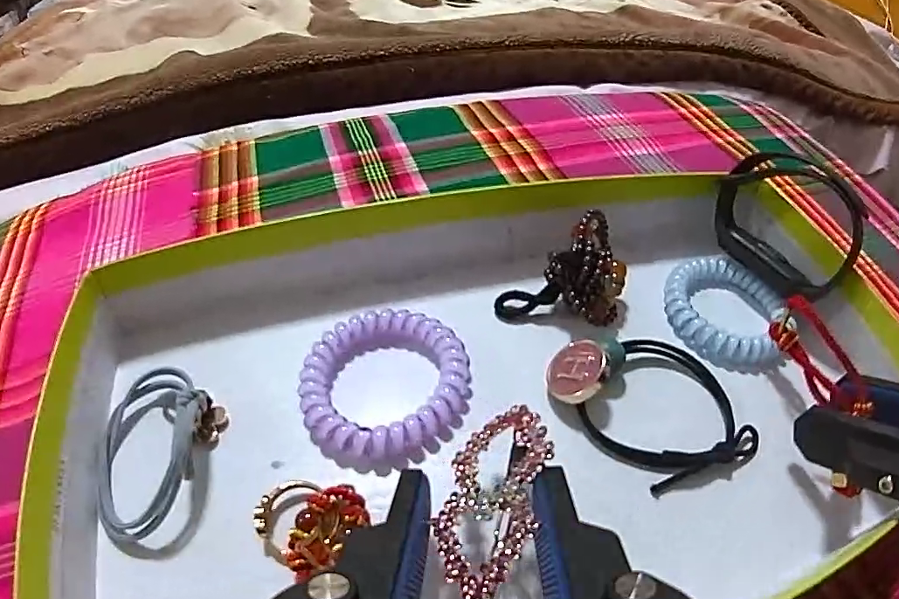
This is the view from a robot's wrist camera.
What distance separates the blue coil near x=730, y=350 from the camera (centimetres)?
~17.3 centimetres
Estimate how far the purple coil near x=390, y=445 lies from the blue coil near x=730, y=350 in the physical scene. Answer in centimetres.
~11.9 centimetres
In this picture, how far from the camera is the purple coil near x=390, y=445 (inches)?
~5.7 inches
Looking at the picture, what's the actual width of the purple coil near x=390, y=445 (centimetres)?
~5.1 centimetres
